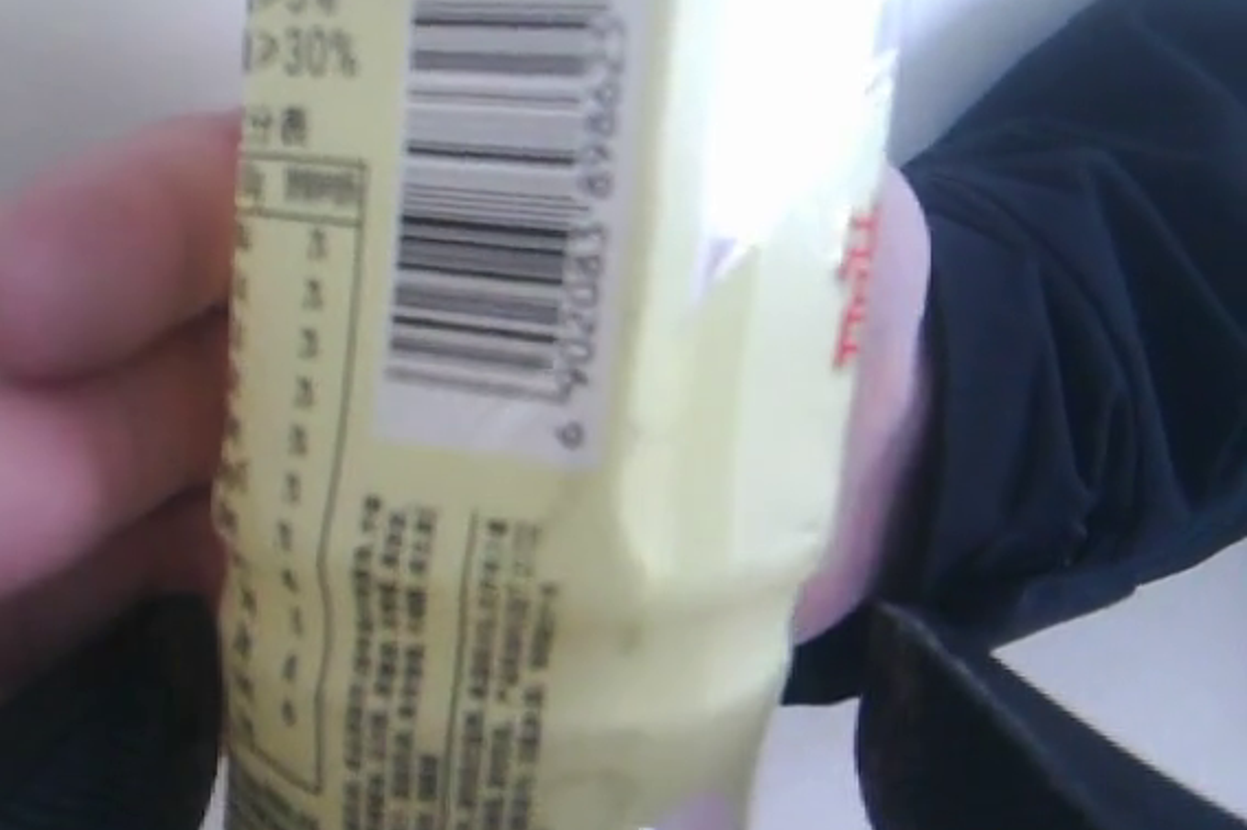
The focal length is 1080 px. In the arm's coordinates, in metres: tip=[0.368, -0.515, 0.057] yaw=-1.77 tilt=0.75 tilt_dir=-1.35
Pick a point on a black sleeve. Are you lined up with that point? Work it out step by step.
Black sleeve: at (1083, 475)
Where the gripper would land if lowered vertically: (269, 567)
Offset right in the image ≈ 0.109 m
Offset up in the image ≈ 0.013 m
Image right, in the arm's axes = (cos(yaw), sin(yaw)) = (cos(-1.77), sin(-1.77)) = (-0.198, -0.980)
Image up, in the arm's axes = (-sin(yaw), cos(yaw)) = (0.980, -0.198)
Move = offset right × image right + offset up × image up = 0.109 × (-0.198, -0.980) + 0.013 × (0.980, -0.198) = (-0.009, -0.109) m
New position = tip + move = (0.368, -0.515) + (-0.009, -0.109) = (0.359, -0.624) m
Distance to move = √((-0.009)² + (-0.109)²) = 0.109 m
Lined up (within 0.02 m)? 0.109 ≥ 0.02, so no
